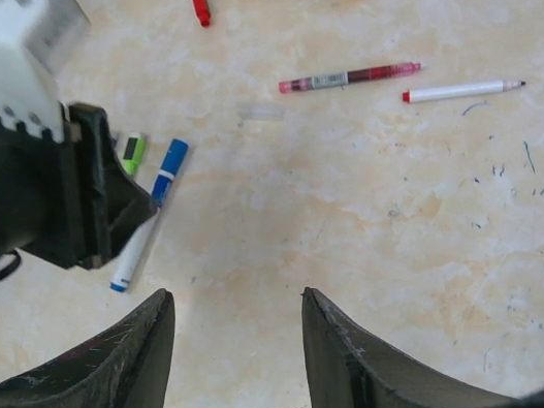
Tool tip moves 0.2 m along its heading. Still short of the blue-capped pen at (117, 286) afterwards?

No.

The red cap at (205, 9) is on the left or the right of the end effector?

Easy: left.

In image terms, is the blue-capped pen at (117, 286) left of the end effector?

Yes.

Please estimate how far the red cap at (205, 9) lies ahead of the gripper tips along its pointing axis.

36.0 cm ahead.

